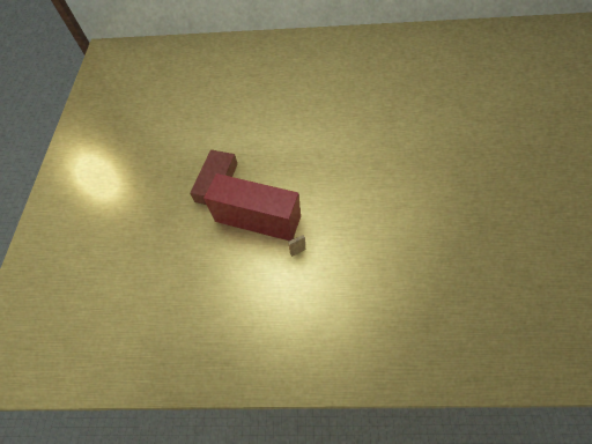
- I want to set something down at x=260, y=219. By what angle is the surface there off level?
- 90 degrees
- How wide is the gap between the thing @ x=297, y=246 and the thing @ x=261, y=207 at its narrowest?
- 2.2 cm
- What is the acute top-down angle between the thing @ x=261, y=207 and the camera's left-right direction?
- 18 degrees
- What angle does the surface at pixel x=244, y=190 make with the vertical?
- 90 degrees
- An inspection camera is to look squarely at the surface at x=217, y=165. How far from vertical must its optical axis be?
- 0 degrees
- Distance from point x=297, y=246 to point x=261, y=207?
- 10.6 cm
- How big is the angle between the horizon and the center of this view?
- 60 degrees
